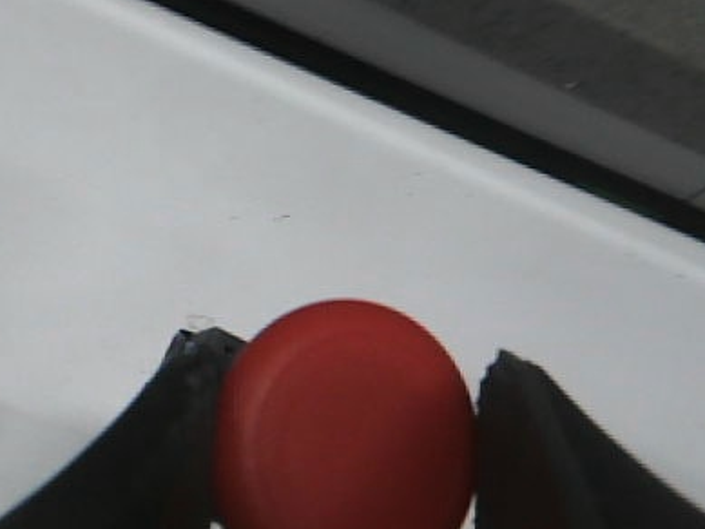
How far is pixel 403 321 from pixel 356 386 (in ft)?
0.043

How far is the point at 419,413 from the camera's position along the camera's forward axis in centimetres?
11.9

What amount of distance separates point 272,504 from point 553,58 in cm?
25.1

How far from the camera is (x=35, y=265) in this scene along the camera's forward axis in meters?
0.310

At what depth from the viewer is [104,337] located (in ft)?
1.015

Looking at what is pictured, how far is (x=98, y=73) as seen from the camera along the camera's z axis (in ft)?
1.118

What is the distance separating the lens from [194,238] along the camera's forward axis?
331mm

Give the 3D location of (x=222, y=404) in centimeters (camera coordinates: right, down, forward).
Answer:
(-1.7, 1.8, 11.6)

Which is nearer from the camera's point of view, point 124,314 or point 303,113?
point 124,314

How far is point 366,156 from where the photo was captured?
14.34 inches

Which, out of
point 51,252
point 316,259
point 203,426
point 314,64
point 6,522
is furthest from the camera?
point 314,64

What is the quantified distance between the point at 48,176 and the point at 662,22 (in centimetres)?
22.5

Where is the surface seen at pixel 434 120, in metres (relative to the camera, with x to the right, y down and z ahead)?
(0.035, -0.062, 0.382)

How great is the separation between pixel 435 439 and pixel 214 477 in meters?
0.029

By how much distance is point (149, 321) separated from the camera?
0.316 m

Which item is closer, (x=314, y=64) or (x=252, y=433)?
(x=252, y=433)

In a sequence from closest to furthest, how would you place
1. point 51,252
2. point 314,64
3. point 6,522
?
point 6,522
point 51,252
point 314,64

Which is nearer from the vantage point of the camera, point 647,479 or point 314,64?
point 647,479

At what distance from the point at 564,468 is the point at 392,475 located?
1.14 inches

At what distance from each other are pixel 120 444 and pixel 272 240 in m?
0.247

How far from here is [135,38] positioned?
0.350 meters

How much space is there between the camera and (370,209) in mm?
357

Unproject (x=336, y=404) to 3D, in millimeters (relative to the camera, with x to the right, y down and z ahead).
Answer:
(-2, 18, 116)
